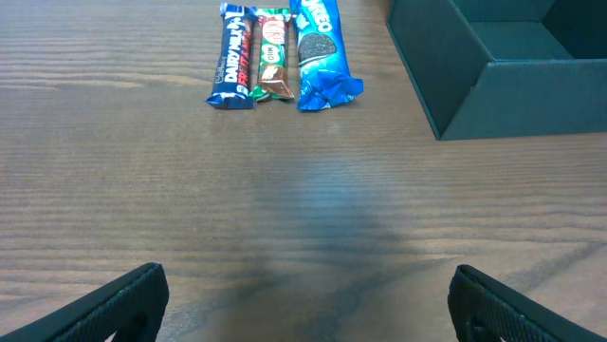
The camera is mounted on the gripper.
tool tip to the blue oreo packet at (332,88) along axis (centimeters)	18.9
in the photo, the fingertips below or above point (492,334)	above
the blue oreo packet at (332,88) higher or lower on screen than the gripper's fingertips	higher
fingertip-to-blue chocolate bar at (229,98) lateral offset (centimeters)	6.5 to the left
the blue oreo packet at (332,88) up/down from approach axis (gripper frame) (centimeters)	2.1 up
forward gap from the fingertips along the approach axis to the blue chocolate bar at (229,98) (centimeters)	19.1
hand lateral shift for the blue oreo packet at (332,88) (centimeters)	2.2 to the right
